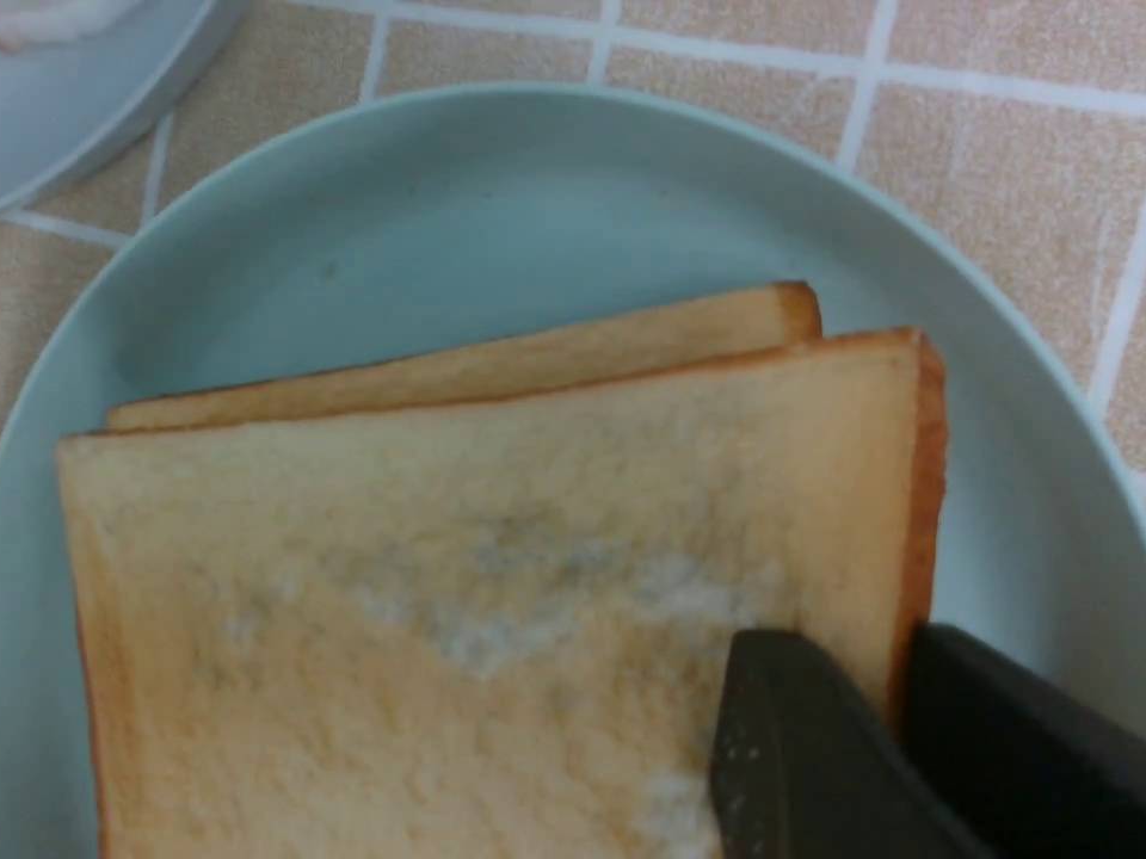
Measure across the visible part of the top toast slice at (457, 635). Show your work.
Actual size: about 10.6 cm
Edge pixels: (89, 684), (931, 574)
Size in pixels = sqrt((931 - 89)^2 + (684 - 574)^2) = 849 px
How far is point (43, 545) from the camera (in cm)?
20.4
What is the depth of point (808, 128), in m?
0.170
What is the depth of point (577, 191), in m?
0.167
